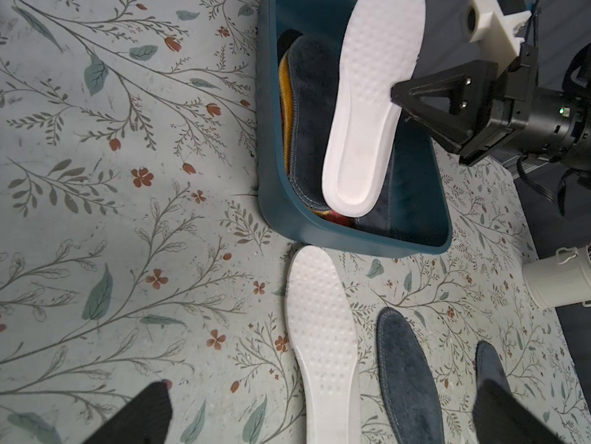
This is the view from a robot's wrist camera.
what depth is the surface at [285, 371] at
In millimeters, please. 267
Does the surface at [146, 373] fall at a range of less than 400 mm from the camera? yes
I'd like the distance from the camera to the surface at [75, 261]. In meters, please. 0.217
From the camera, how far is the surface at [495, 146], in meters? 0.257
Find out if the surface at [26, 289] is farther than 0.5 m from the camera no
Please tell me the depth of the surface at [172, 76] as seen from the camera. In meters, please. 0.310
